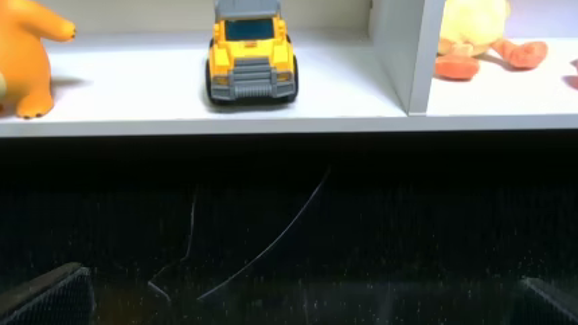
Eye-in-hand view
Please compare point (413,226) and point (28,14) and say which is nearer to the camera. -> point (28,14)
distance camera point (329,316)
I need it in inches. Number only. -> 10.8
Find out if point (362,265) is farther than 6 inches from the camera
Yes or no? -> yes
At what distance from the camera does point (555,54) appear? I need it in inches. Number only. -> 14.9
